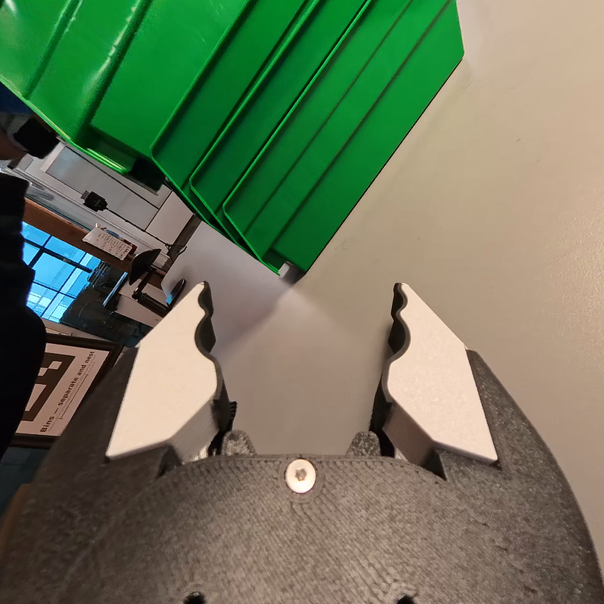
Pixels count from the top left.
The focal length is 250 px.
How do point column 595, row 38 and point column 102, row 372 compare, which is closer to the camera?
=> point column 595, row 38
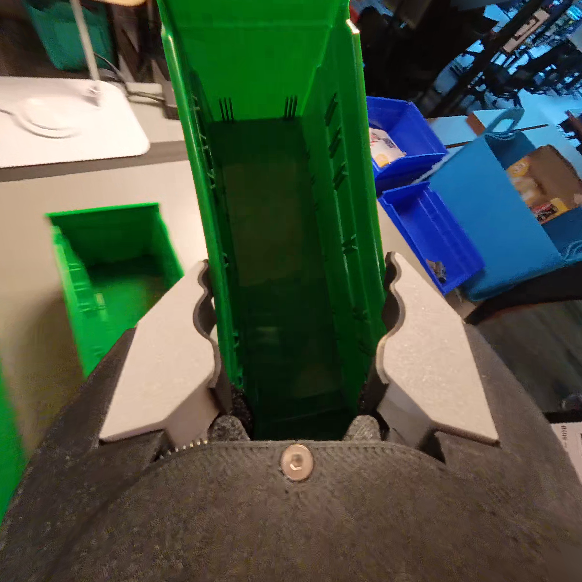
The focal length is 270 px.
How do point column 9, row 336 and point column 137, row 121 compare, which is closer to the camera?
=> point column 9, row 336
